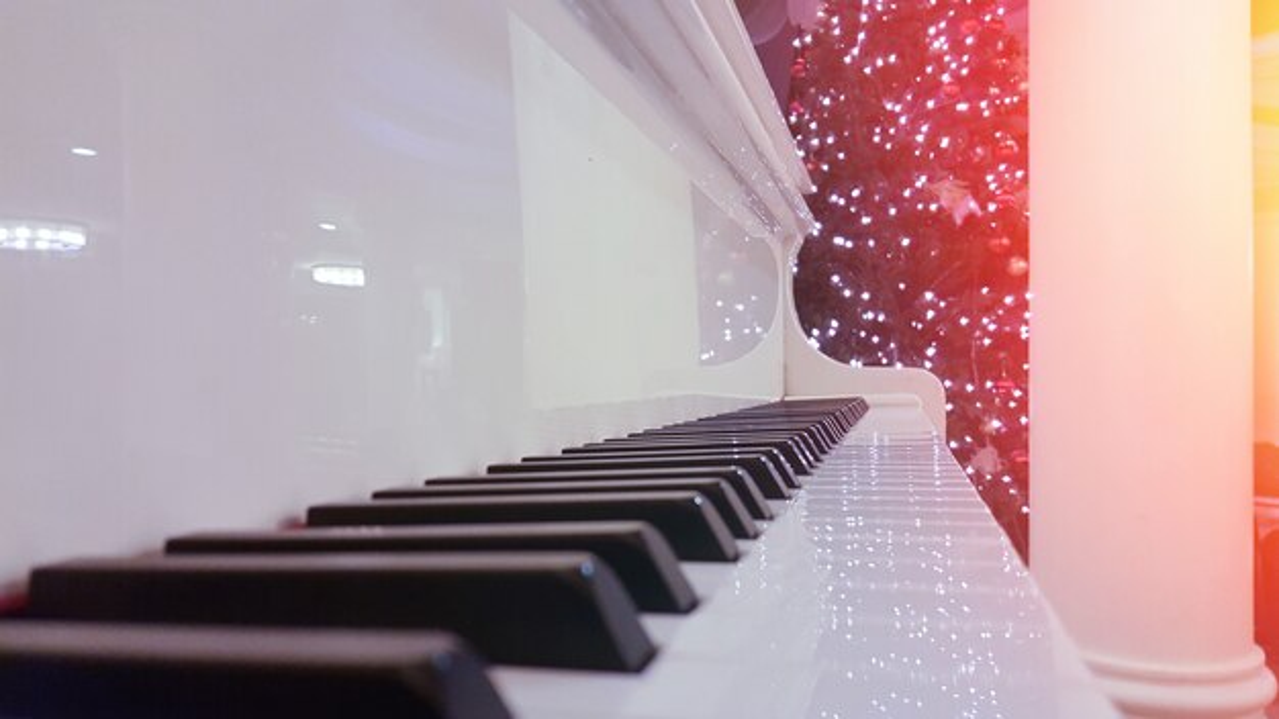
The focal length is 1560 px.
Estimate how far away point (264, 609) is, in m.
0.241
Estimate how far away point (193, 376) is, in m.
0.266
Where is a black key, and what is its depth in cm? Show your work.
Location: (372, 601)
Opposite edges: (35, 583), (636, 619)
Size in pixels = sqrt((636 - 35)^2 + (619 - 583)^2) = 602 px
True size: about 9.2 cm
Distance from the camera = focal length * true size / size in pixels = 1560 * 9.2 / 602 = 23.8 cm
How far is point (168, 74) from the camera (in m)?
0.266
